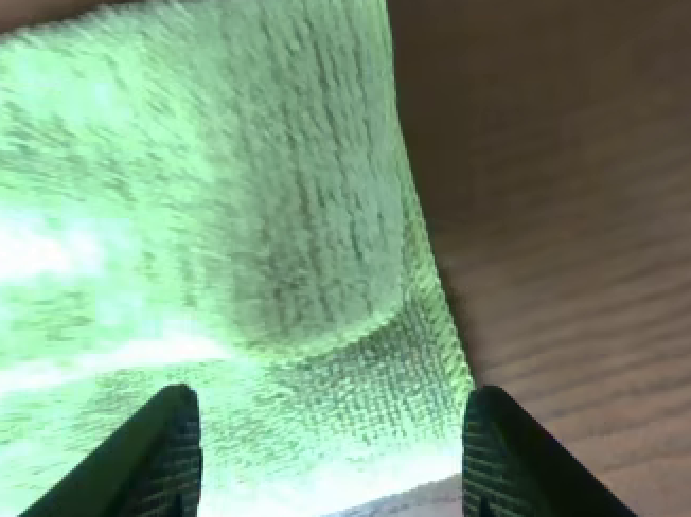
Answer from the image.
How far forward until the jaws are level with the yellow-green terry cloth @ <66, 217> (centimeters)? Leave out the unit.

5.8

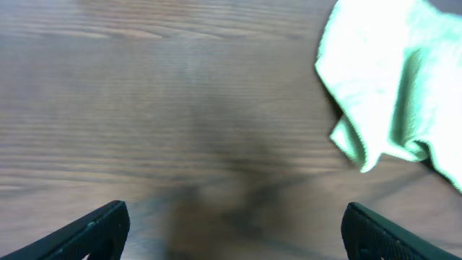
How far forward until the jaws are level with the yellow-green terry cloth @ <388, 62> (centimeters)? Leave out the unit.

18.9

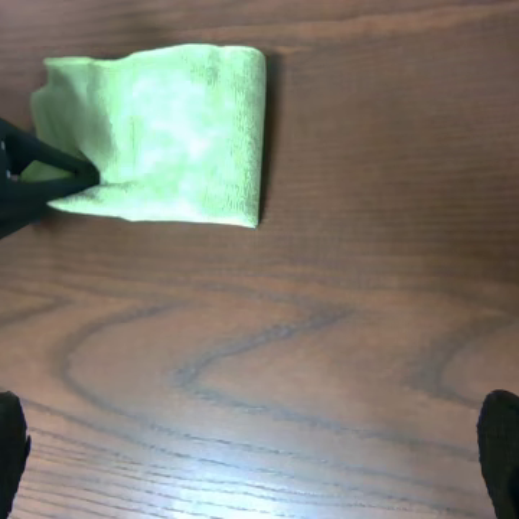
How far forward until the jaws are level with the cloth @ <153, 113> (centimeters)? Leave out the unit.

25.5

